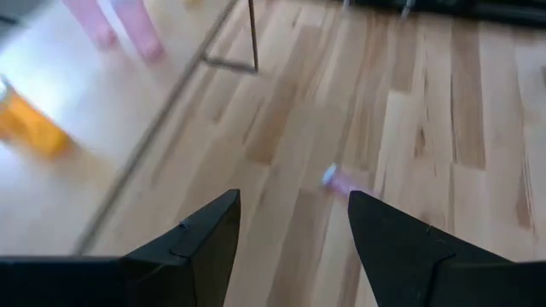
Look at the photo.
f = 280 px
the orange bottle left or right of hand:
left
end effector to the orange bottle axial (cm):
9.3
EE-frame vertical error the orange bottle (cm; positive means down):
-0.8
